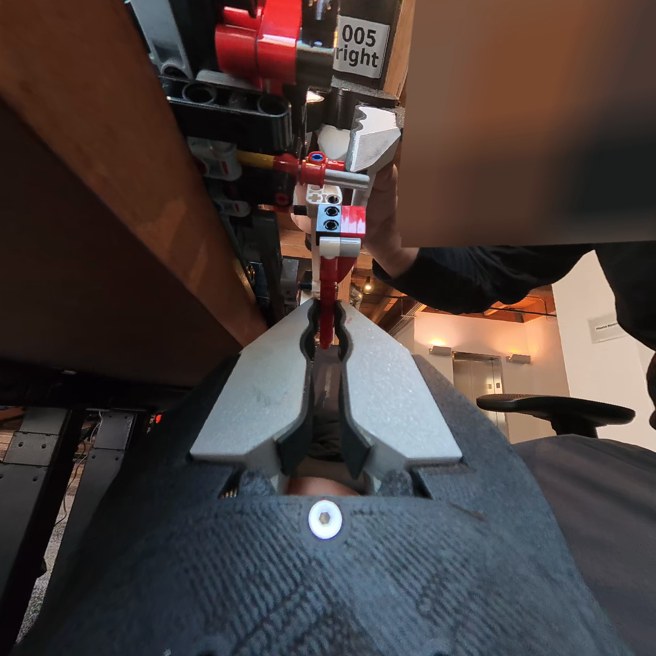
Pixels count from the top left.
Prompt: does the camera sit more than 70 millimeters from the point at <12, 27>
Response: No

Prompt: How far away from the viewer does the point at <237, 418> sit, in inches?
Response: 2.9 inches

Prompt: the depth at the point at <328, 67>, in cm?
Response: 6.4 centimeters

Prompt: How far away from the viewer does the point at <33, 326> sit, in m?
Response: 0.120 meters

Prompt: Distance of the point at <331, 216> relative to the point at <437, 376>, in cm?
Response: 7.3 centimeters

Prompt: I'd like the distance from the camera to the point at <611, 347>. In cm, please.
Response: 214.5 centimeters

